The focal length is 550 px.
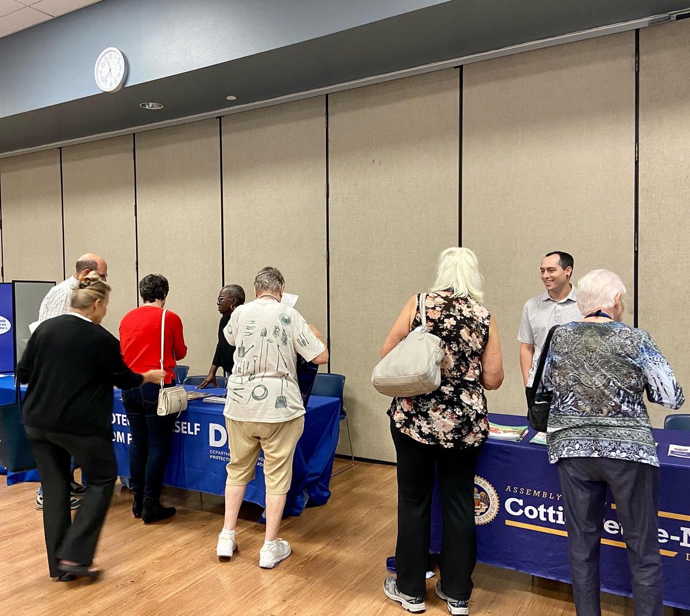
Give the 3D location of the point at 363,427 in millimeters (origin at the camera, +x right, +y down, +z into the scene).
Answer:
(170, 1080, 4953)

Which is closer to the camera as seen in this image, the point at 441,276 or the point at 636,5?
the point at 441,276

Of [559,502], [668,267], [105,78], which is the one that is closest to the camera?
[559,502]

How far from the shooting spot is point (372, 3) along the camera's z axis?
3.52 meters

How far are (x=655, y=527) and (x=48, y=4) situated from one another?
5743 mm

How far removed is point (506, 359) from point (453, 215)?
1240 millimetres

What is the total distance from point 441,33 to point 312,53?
3.12 ft

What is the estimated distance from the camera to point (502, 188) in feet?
14.1

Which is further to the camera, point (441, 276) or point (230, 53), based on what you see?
point (230, 53)

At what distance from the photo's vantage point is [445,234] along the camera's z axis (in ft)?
14.9

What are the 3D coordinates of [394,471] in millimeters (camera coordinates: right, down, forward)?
(425, 1400, 4664)

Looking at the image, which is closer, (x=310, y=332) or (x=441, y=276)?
(x=441, y=276)

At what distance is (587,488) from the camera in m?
2.10

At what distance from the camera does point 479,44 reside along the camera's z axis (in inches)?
158

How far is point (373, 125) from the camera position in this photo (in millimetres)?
4824

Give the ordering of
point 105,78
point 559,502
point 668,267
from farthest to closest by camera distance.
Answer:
point 105,78 > point 668,267 > point 559,502

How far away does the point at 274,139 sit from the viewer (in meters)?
5.33

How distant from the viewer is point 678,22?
143 inches

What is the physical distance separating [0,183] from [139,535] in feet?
20.3

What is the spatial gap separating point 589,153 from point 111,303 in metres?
5.42

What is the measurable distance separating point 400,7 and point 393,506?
3.31 meters

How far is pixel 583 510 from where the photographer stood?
2.10 meters

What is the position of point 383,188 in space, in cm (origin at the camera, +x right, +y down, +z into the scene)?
(34, -105, 480)
